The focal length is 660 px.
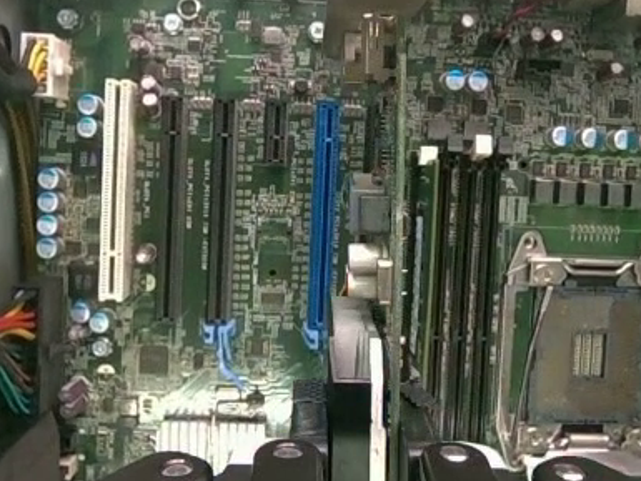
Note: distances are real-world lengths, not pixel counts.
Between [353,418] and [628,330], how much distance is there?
19.5 centimetres

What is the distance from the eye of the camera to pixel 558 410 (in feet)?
0.924

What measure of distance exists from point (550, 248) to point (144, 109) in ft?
0.580

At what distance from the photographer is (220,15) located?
26.0 centimetres

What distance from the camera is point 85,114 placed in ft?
0.836

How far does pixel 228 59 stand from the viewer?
26.2 centimetres

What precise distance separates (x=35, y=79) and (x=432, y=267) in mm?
166

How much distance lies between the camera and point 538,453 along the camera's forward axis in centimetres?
27.9

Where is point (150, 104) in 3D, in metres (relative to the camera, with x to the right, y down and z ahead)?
(-0.066, -0.053, 0.254)

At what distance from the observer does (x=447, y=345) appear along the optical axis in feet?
0.909

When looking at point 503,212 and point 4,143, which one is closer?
point 4,143

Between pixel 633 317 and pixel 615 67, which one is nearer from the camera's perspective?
pixel 615 67

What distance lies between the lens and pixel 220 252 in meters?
0.268

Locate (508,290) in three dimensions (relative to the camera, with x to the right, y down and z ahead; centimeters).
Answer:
(7.9, 2.1, 27.6)

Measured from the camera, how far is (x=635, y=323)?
0.280 m

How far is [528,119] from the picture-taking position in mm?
269

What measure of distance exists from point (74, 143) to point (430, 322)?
16.2 cm

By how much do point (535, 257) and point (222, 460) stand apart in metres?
0.154

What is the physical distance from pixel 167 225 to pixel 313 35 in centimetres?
9.7

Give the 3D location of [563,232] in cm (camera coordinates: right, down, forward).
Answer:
(10.2, -0.4, 27.5)
